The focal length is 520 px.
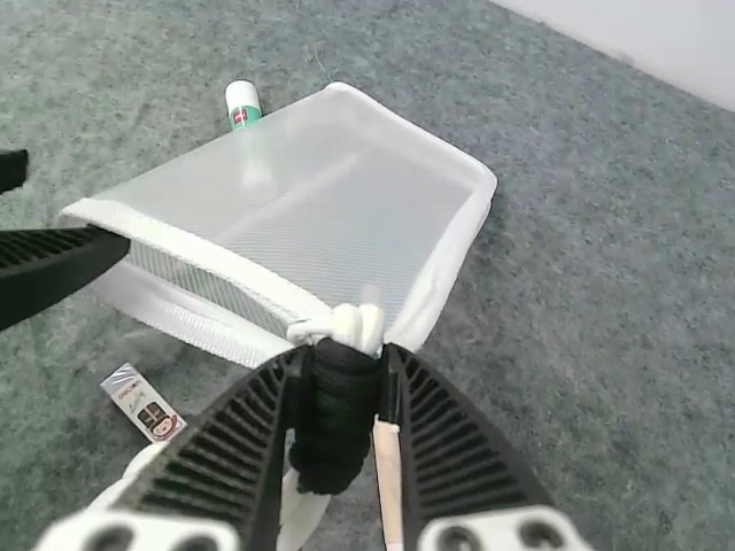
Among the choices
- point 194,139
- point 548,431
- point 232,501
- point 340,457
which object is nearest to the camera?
point 232,501

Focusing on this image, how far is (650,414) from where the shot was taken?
0.891 ft

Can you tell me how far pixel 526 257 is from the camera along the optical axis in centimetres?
30.7

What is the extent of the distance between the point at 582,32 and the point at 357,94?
7.39 inches

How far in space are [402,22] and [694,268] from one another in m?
0.264

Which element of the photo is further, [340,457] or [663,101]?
[663,101]

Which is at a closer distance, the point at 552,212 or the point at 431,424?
the point at 431,424

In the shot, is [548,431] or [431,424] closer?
[431,424]

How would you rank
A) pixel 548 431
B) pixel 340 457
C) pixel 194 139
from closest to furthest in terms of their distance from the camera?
pixel 340 457, pixel 548 431, pixel 194 139

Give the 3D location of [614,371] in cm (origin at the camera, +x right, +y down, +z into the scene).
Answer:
(12.8, 5.1, 28.0)

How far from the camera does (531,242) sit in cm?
31.2

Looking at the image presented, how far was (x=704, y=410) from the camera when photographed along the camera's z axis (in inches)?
10.84

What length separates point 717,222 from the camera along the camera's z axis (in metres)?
0.330

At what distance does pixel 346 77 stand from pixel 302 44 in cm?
4.4

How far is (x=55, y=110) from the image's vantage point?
1.078ft

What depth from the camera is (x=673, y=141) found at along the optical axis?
356mm

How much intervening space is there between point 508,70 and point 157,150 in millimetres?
247

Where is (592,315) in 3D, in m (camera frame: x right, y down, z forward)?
(0.121, 0.022, 0.294)

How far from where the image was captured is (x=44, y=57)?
1.141 feet

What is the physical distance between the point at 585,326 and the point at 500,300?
0.049m

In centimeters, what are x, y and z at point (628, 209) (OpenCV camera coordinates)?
(15.8, -4.2, 32.8)

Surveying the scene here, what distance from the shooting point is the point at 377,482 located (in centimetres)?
24.7

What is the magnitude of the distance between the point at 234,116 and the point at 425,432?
0.919 feet
